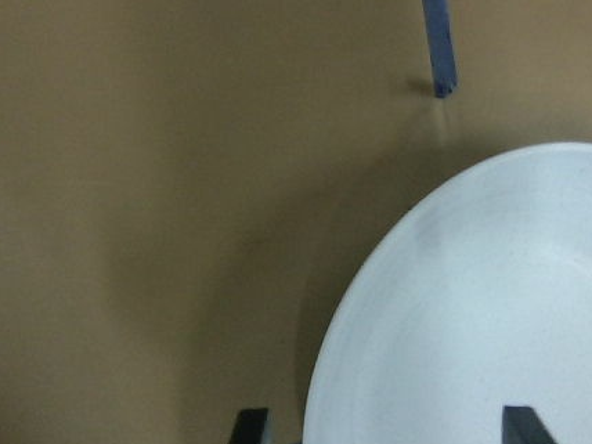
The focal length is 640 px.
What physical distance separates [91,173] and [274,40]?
72 millimetres

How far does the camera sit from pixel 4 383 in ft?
0.655

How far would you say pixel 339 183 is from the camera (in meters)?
0.225

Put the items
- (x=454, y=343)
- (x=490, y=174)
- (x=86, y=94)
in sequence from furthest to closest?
(x=454, y=343)
(x=490, y=174)
(x=86, y=94)

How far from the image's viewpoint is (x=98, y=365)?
207mm

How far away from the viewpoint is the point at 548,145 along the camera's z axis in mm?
221

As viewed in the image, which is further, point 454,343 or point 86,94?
point 454,343

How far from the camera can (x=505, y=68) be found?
240 mm

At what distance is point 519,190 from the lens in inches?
9.18

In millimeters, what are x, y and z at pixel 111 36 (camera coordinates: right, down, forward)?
(-56, -56, 196)

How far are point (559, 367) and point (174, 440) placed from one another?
15.6cm

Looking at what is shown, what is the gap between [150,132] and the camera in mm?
203

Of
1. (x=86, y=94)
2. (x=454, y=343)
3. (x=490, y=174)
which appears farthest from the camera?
(x=454, y=343)

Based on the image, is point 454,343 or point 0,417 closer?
point 0,417

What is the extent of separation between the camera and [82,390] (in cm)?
20.7

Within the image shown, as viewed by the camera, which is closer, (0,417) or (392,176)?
(0,417)

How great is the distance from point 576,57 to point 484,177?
0.077 meters

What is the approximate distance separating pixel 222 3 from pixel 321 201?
7.3 cm

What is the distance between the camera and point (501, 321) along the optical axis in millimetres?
248

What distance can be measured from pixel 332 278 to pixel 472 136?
0.076 m

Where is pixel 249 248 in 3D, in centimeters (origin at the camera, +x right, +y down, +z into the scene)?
(-1.6, 0.9, 21.8)

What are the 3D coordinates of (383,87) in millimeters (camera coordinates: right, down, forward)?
(31, -48, 226)

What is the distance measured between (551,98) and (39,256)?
0.638 feet
